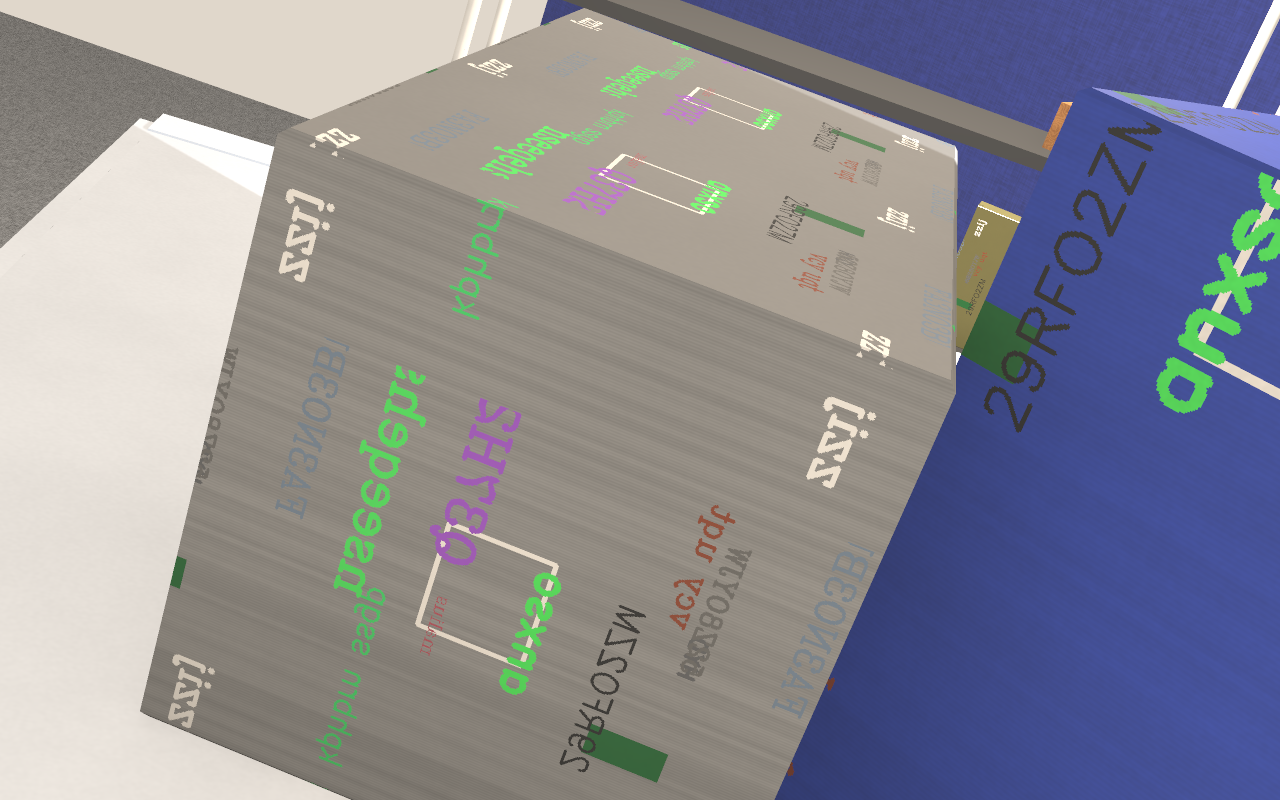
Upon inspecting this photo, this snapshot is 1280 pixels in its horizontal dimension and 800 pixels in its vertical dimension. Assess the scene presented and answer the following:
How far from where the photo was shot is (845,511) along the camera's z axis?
14.7 cm

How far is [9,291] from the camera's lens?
0.255m

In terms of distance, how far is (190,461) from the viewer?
225 mm

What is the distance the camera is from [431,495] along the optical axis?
155mm

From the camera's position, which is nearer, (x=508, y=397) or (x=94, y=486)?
(x=508, y=397)

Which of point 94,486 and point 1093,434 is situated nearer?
point 1093,434

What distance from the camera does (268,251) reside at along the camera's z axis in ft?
0.490

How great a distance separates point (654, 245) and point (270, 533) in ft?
0.166

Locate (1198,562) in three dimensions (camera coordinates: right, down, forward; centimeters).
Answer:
(5.6, 1.6, 15.5)

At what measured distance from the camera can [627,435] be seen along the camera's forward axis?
0.487ft

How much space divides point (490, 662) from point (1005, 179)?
13.148 ft

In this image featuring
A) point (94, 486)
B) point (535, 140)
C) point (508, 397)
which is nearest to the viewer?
point (508, 397)

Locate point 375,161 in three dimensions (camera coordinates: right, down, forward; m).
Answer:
(-0.025, -0.023, 0.145)

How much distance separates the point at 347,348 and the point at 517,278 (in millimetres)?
19

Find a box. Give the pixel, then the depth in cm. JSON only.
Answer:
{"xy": [561, 427], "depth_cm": 14.9}

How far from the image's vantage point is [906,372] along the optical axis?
141 mm

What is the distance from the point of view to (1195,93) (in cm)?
359.5
